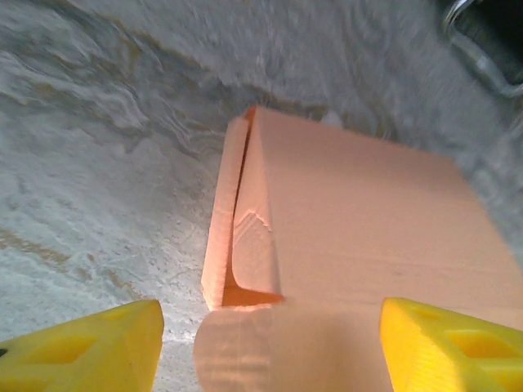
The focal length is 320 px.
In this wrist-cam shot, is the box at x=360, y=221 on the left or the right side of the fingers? Hmm, right.
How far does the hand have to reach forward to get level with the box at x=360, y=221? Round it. Roughly 6 cm ahead of the tips.
